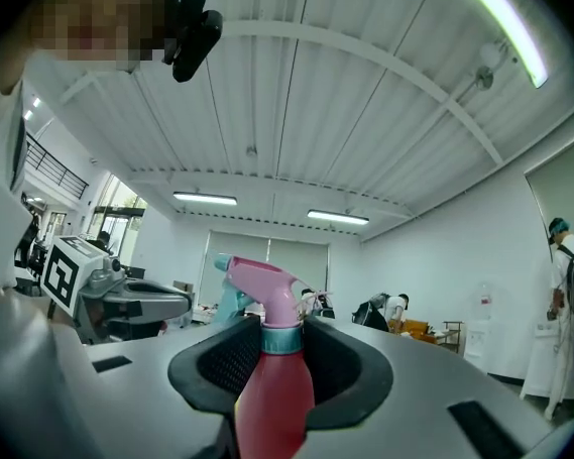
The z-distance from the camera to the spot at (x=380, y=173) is 1.9 meters.
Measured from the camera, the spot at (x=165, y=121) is 1.4 meters away.
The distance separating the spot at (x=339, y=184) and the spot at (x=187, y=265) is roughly 4.0 meters.
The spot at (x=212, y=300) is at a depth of 3.4 meters.
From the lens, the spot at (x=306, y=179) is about 2.3 meters away.
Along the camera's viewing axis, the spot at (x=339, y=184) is 2.3 meters out.
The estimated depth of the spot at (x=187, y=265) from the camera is 3.5 meters.
